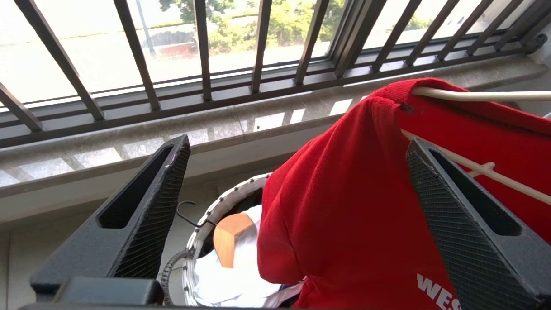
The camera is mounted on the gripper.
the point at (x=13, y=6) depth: 48.0 cm
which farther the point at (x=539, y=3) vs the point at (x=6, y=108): The point at (x=539, y=3)
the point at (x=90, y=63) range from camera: 61.6 cm
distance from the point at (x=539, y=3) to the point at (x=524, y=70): 24.2 cm
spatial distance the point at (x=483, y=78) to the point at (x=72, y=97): 127.3 cm
